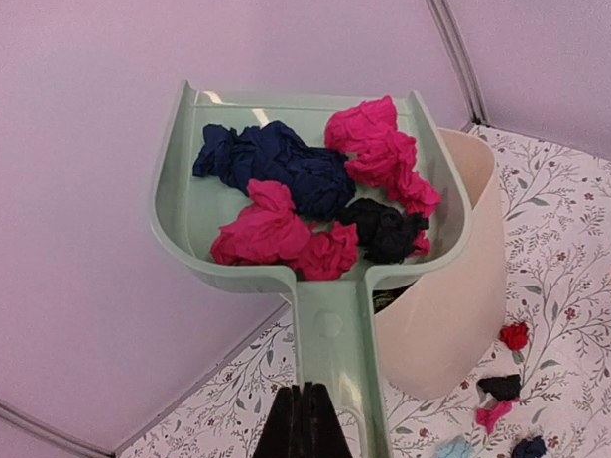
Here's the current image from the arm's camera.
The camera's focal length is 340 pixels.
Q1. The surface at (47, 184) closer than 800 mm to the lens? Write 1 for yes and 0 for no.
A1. 1

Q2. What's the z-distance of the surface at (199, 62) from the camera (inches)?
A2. Roughly 16.6 in.

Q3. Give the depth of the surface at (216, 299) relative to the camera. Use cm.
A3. It's roughly 57.2 cm from the lens.

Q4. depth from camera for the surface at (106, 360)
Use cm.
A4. Around 51.1 cm.

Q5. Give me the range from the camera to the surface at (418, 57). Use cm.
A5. The depth is 58.2 cm.

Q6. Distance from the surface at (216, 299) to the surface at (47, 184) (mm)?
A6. Straight line: 340 mm.

